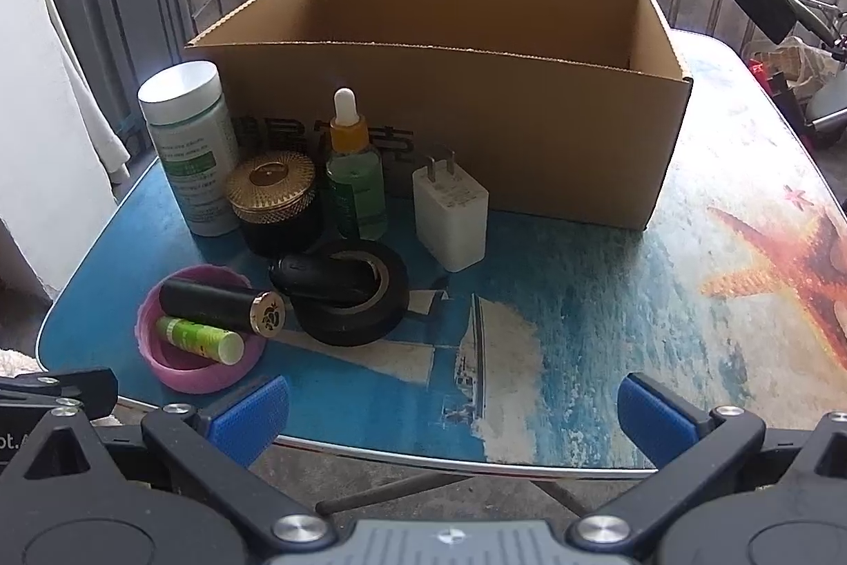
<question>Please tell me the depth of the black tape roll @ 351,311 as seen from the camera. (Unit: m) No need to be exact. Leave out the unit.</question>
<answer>0.26</answer>
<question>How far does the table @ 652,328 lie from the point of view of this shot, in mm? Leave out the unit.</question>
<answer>270</answer>
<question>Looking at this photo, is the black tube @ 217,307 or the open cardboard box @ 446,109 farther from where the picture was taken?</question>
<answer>open cardboard box</answer>
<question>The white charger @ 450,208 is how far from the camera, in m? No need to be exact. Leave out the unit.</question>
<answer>0.27</answer>
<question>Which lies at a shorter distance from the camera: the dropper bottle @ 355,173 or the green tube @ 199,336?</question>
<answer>green tube</answer>
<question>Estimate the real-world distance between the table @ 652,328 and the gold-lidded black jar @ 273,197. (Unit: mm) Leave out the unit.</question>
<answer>225</answer>
